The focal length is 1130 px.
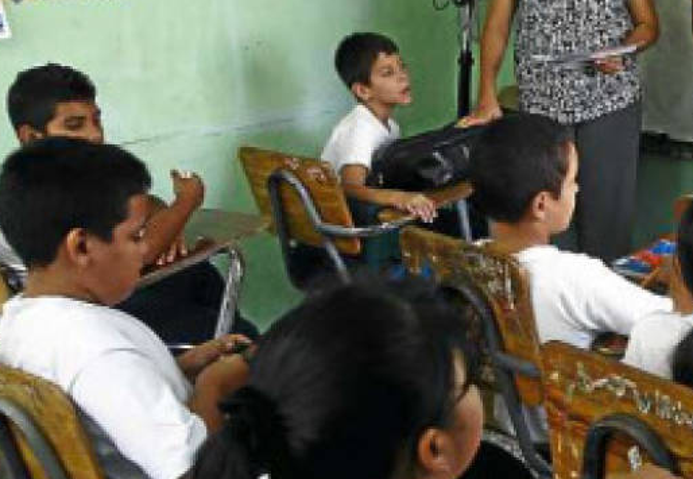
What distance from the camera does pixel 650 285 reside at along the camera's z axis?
92.6 inches

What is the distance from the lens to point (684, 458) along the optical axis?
143 cm

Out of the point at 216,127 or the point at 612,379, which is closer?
the point at 612,379

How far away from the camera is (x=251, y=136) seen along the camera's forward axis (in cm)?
403

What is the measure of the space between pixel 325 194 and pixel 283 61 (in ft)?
3.88

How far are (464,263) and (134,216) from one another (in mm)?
624

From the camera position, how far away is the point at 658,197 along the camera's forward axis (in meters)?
4.29

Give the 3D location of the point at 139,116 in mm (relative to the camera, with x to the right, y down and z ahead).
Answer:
(-649, -396, 3727)

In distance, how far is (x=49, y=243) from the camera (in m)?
1.90

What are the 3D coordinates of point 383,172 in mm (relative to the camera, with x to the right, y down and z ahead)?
(111, -198, 3333)

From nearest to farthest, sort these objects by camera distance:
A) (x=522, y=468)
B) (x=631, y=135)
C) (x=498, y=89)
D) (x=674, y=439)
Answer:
(x=674, y=439) < (x=522, y=468) < (x=631, y=135) < (x=498, y=89)

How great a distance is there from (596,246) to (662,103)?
0.79 m

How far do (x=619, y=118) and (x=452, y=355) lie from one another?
2696mm

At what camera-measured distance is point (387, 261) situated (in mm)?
3565

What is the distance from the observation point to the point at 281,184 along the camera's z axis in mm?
3117

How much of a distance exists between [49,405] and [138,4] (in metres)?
2.18

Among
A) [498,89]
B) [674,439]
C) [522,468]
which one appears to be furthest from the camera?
[498,89]

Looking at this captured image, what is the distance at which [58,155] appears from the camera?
1.95 meters

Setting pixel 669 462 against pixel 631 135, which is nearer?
pixel 669 462

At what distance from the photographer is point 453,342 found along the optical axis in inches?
43.4

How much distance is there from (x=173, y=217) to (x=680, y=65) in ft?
7.04

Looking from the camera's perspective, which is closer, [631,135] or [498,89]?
[631,135]

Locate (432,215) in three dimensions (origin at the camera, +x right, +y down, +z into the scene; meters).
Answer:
(0.23, -0.07, 3.06)
